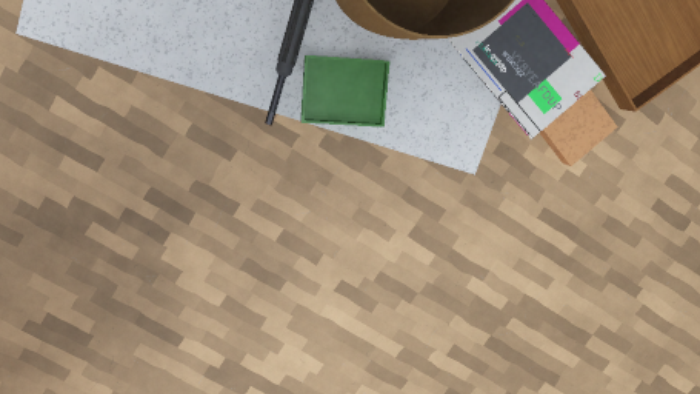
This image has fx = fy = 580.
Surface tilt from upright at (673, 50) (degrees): 90
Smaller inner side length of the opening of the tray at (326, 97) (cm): 5
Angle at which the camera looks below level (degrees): 74
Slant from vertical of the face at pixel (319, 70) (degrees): 90
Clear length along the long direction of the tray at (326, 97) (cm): 6
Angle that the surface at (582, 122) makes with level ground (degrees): 0
